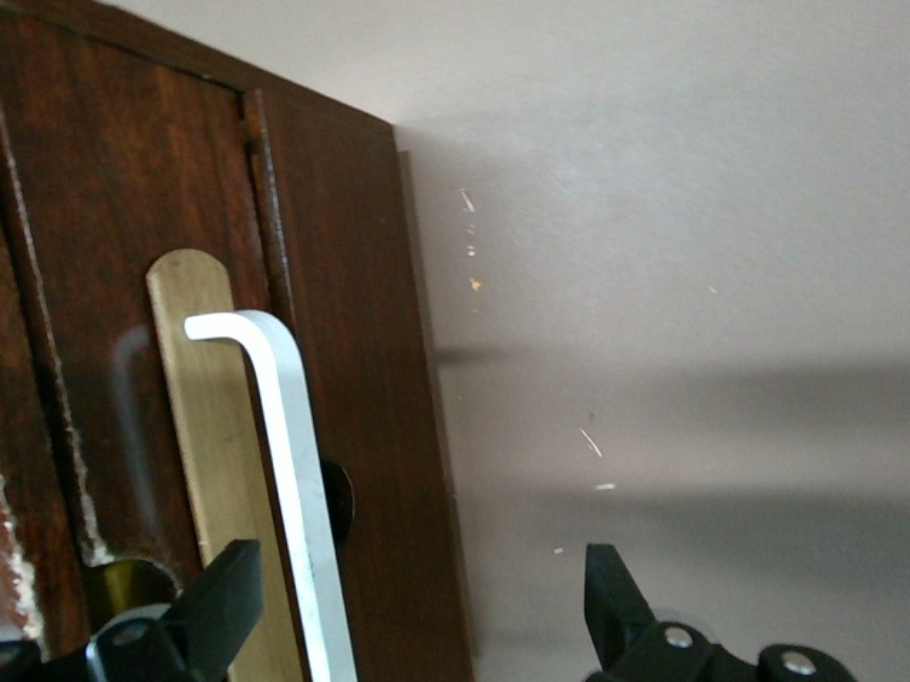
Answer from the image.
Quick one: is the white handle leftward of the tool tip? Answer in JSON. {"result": true}
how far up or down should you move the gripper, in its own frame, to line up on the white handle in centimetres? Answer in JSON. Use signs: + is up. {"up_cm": 6.2}
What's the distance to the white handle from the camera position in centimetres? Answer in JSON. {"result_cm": 16.1}
